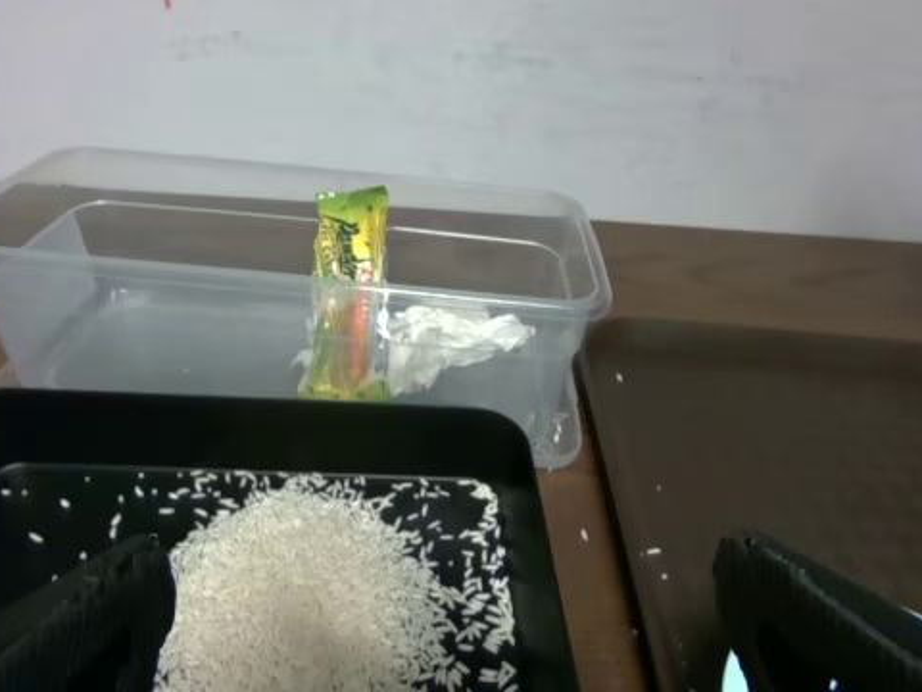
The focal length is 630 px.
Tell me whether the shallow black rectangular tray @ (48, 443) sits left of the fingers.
Yes.

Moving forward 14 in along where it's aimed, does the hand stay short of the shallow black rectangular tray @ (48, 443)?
No.

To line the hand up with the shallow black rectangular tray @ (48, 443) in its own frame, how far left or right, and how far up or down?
7.5 in to the left, then 4.1 in down.

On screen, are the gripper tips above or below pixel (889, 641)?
Above.

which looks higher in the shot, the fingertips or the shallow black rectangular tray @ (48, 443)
The shallow black rectangular tray @ (48, 443).

